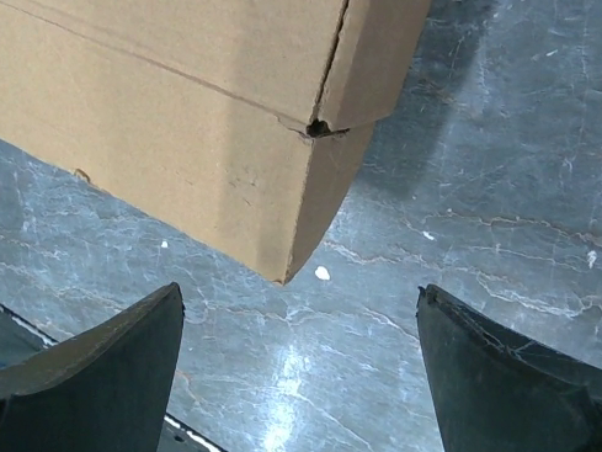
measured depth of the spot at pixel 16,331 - 38 cm
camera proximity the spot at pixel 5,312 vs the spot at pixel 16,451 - The spot at pixel 16,451
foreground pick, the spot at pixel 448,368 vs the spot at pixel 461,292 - The spot at pixel 448,368
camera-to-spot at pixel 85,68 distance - 17 cm
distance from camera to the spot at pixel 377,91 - 16 cm
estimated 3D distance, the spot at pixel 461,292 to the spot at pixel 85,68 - 17 cm
